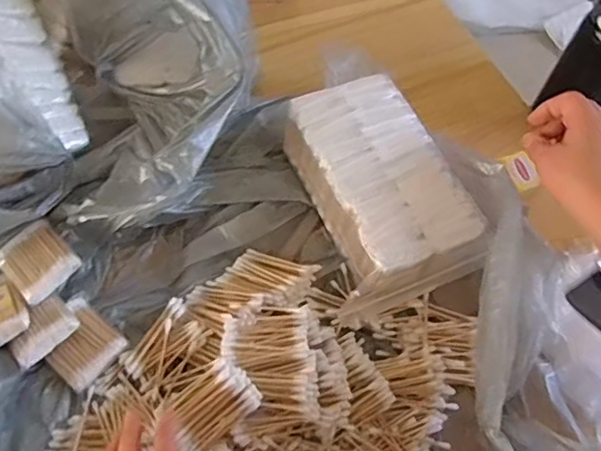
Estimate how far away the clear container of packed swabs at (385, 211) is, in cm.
55.8
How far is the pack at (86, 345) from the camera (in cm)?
50.8
